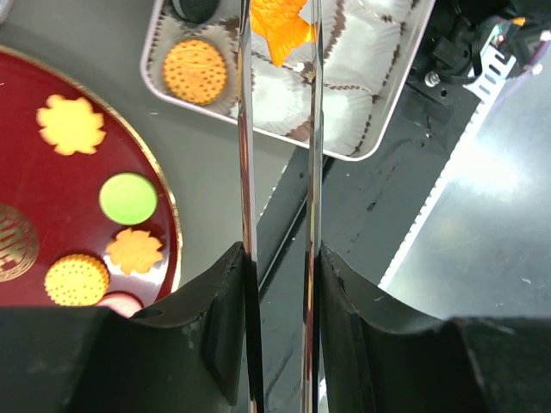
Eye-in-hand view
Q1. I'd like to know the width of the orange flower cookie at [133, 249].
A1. Around 4.0 centimeters

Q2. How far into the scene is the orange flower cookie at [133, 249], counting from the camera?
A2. Around 28.5 centimeters

